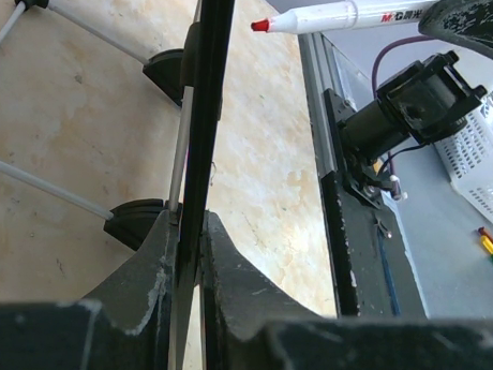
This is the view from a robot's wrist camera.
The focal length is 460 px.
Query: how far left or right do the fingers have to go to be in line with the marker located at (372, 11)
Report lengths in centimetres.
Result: 6.0 cm right.
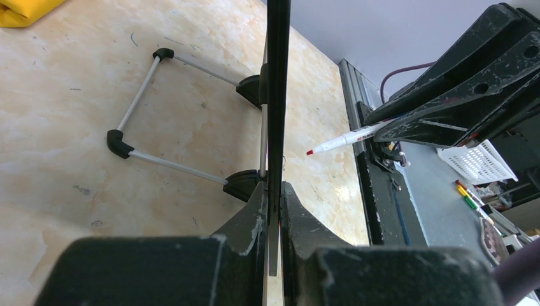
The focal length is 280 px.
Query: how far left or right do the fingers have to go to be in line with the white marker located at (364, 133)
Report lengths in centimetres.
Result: 7.3 cm right.
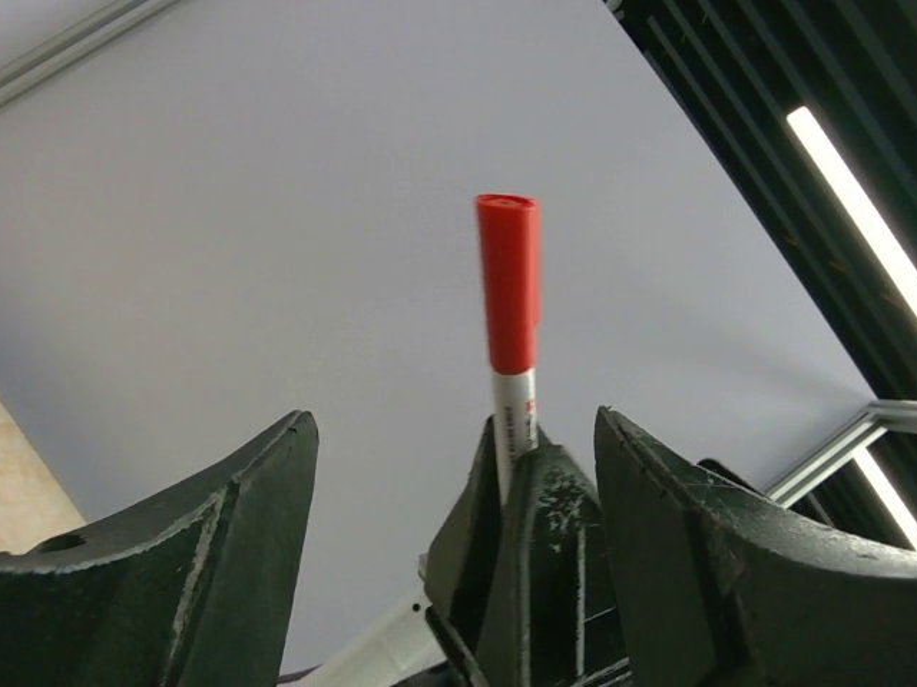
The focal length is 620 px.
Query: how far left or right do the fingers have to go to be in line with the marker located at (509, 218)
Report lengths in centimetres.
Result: 1.0 cm right.
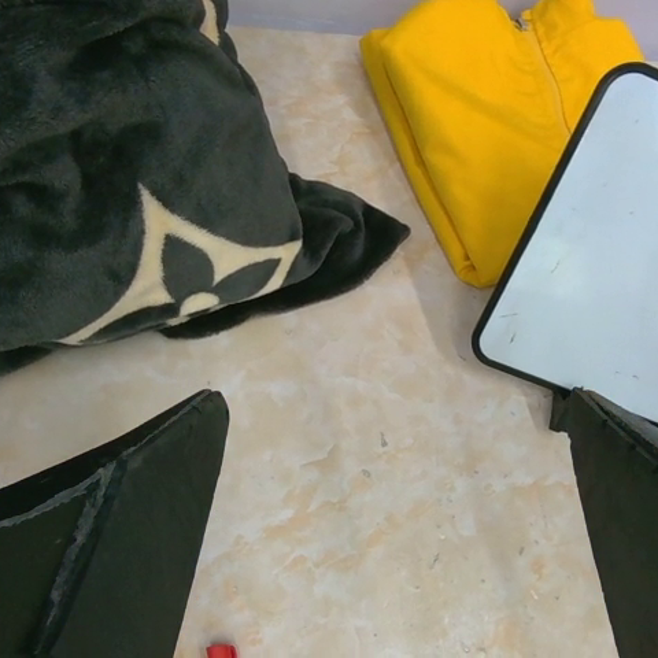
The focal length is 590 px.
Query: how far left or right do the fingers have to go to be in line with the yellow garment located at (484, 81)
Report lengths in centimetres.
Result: 7.7 cm right.
